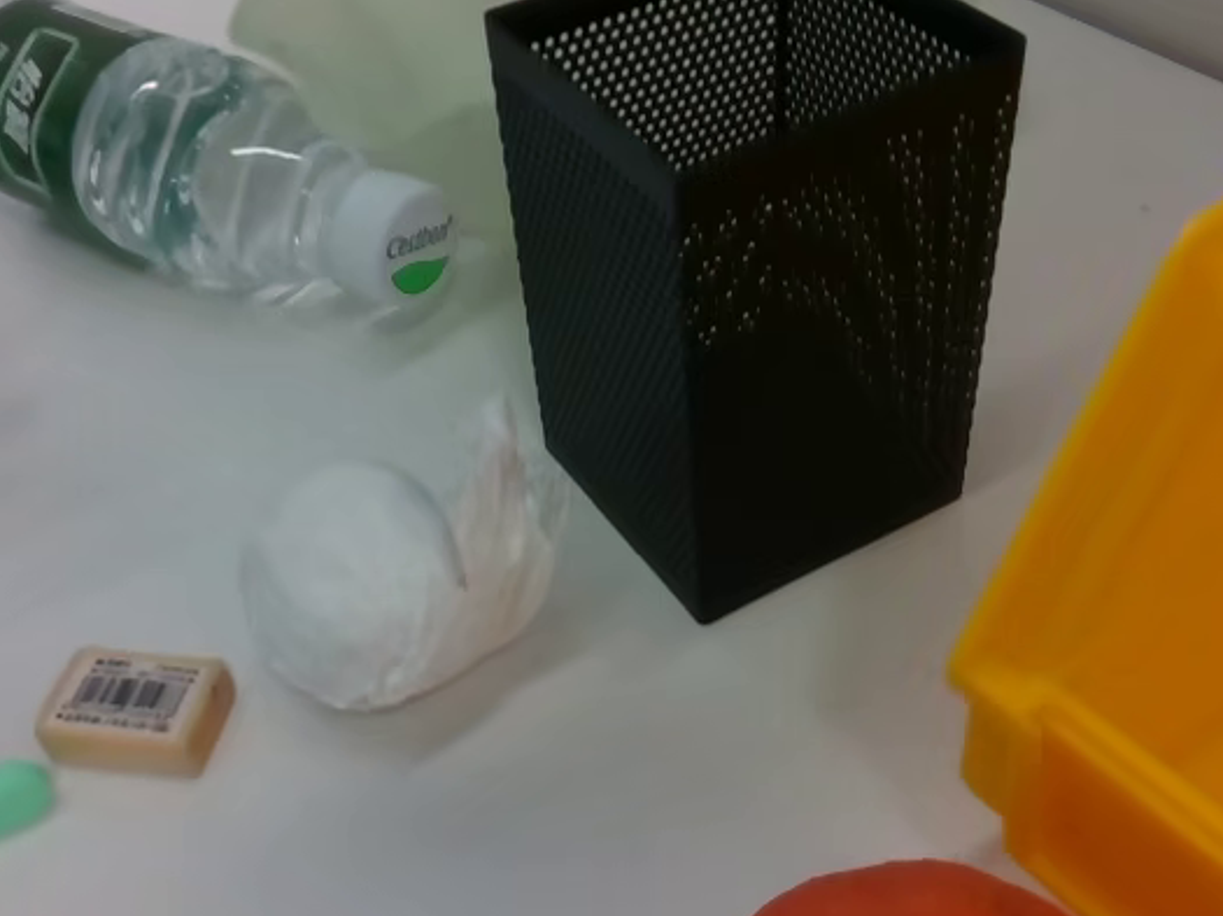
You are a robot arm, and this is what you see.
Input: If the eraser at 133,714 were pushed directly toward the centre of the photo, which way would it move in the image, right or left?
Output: right
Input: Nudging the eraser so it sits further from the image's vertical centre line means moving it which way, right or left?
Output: left
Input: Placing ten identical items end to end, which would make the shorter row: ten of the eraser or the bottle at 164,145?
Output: the eraser
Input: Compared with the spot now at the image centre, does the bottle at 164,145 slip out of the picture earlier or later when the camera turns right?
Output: earlier
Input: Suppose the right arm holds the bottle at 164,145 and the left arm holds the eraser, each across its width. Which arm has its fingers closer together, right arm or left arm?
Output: left arm
